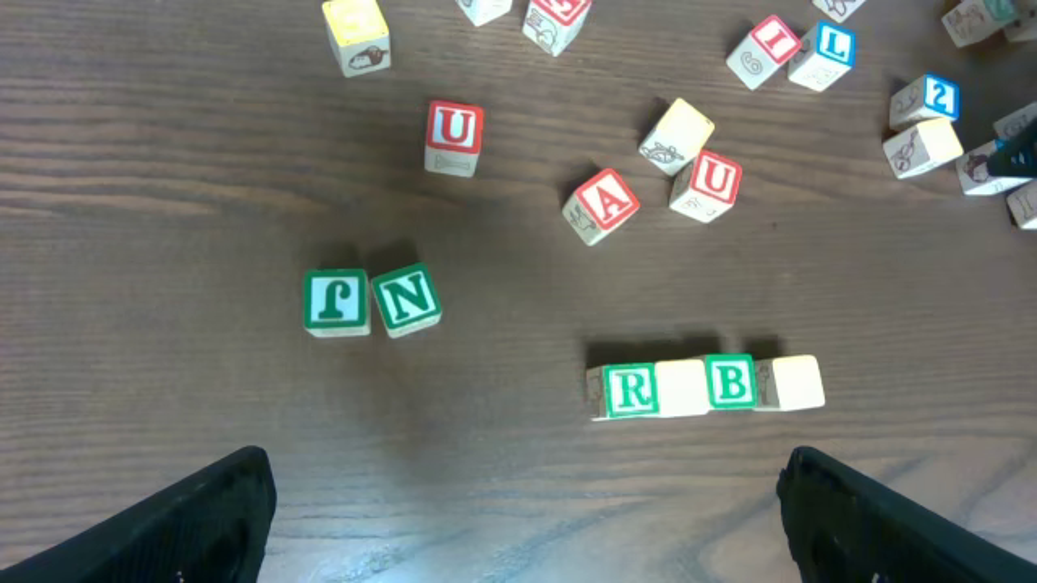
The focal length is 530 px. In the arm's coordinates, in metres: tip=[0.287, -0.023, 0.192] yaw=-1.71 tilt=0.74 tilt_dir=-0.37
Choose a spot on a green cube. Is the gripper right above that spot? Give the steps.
Green cube: at (405, 290)
Spot straight below the gripper: (443, 446)
Offset right in the picture: about -0.025 m
Offset up in the picture: about 0.077 m
Picture right, in the arm's axes = (cos(yaw), sin(yaw)) = (cos(-1.71), sin(-1.71)) = (-0.139, -0.990)
Picture up, in the arm's axes = (-sin(yaw), cos(yaw)) = (0.990, -0.139)
Move = offset right * picture right + offset up * picture up = -0.025 * (-0.139, -0.990) + 0.077 * (0.990, -0.139) = (0.080, 0.014) m
New position = tip + move = (0.287, -0.023) + (0.080, 0.014) = (0.367, -0.009) m
Distance to move = sqrt(0.080^2 + 0.014^2) = 0.081 m
Lined up (within 0.02 m)? 0.081 >= 0.02, so no
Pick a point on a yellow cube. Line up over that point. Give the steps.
Yellow cube: at (358, 29)
Spot straight below the gripper: (443, 446)
Offset right in the picture: about -0.062 m
Offset up in the picture: about 0.227 m
Picture right, in the arm's axes = (cos(yaw), sin(yaw)) = (cos(-1.71), sin(-1.71)) = (-0.139, -0.990)
Picture up, in the arm's axes = (-sin(yaw), cos(yaw)) = (0.990, -0.139)
Move = offset right * picture right + offset up * picture up = -0.062 * (-0.139, -0.990) + 0.227 * (0.990, -0.139) = (0.233, 0.030) m
New position = tip + move = (0.287, -0.023) + (0.233, 0.030) = (0.520, 0.007) m
Distance to move = sqrt(0.233^2 + 0.030^2) = 0.235 m
Already lined up (within 0.02 m)? 0.235 >= 0.02, so no
